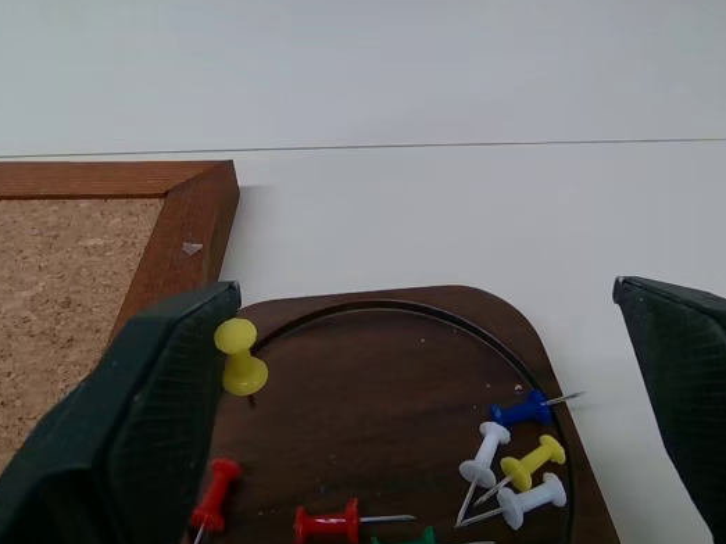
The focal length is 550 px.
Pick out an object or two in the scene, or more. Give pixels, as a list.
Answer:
- tray [353,472]

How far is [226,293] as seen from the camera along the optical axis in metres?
0.098

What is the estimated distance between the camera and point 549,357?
138 millimetres

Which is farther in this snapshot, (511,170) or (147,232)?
(511,170)

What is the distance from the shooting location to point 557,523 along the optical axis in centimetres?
11.6

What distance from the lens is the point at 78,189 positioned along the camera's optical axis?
17.9 cm

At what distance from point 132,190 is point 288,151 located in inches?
2.21

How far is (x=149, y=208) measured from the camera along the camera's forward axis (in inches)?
6.89

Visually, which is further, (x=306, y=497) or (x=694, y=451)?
(x=306, y=497)

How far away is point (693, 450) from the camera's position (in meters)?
0.077

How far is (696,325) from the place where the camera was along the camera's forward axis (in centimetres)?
7.6

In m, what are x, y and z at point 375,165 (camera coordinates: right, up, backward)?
(0.005, 0.039, -0.198)

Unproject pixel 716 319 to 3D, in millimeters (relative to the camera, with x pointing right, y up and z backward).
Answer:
(49, -7, -73)

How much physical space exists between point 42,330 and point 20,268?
0.027m

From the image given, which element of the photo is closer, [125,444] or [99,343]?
[125,444]

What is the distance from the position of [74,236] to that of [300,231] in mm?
70

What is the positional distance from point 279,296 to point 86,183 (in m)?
0.081

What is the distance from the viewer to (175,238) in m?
0.163
